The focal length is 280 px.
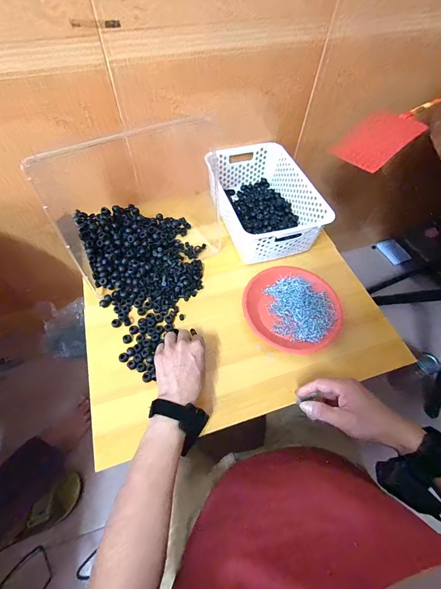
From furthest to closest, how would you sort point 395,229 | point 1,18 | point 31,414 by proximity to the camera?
1. point 395,229
2. point 31,414
3. point 1,18

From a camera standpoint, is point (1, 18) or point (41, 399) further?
point (41, 399)

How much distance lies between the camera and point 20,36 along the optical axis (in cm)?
42.5

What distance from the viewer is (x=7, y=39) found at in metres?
0.422

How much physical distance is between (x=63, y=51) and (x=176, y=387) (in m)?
0.594

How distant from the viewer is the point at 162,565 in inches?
12.15

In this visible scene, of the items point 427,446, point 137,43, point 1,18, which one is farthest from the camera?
point 137,43

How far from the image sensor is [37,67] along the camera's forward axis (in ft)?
1.523

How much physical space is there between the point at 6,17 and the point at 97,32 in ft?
0.431

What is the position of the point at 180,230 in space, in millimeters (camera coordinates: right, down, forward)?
(-103, -162, 687)

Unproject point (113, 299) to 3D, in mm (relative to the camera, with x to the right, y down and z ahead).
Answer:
(-227, 9, 575)

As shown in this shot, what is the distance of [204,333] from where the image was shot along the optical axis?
0.552 meters

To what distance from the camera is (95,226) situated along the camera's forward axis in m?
0.581

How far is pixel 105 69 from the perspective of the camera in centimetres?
49.4

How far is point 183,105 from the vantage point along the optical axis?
0.585 metres

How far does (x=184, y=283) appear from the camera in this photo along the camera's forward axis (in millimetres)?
588

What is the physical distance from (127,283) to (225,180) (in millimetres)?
399

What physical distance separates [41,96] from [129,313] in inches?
17.40

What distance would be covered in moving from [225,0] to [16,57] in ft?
1.226

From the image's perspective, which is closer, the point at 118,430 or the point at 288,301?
the point at 118,430

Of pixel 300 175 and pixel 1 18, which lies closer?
pixel 1 18

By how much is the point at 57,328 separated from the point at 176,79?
0.841 meters

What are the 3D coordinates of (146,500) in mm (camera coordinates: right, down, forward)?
(-86, 238, 324)
